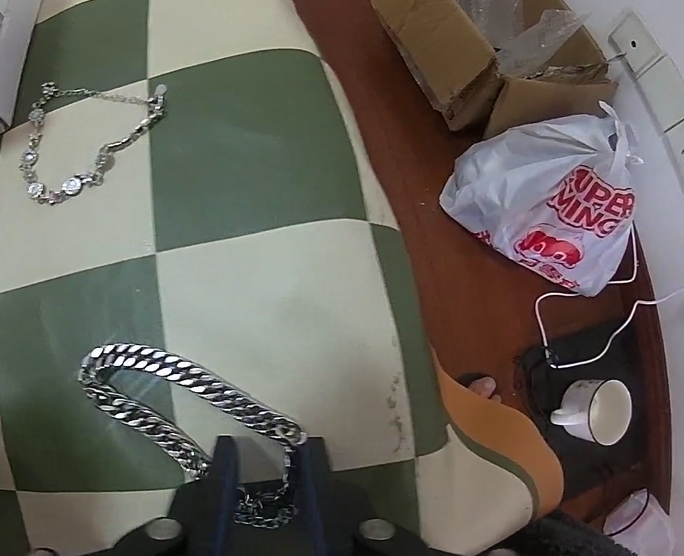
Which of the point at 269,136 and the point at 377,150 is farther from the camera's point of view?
the point at 377,150

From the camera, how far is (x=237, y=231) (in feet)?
0.451

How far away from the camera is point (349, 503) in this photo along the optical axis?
0.279 ft

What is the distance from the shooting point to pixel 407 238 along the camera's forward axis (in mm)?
619

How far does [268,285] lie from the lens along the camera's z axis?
134 millimetres

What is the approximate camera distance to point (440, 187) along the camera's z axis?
25.44 inches

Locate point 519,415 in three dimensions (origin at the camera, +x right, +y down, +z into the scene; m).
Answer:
(0.101, 0.070, 0.206)

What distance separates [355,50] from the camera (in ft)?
2.292

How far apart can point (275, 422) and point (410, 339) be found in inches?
2.05

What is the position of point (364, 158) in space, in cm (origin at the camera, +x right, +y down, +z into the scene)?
(0.9, -4.5, 15.3)

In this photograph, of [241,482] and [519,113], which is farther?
[519,113]

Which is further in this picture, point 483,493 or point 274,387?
point 483,493

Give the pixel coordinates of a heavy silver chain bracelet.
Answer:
[164, 385]

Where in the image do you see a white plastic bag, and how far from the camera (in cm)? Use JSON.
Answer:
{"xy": [540, 203], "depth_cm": 49.8}

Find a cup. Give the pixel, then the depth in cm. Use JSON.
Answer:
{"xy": [597, 412], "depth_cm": 48.2}

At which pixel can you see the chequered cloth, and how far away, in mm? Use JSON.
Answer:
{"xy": [239, 190], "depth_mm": 141}

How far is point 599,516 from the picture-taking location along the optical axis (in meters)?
0.542

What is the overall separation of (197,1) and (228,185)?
4.30 inches

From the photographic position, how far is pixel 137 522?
0.112m

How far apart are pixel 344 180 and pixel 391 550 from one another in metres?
0.117

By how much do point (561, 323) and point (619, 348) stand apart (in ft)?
0.422
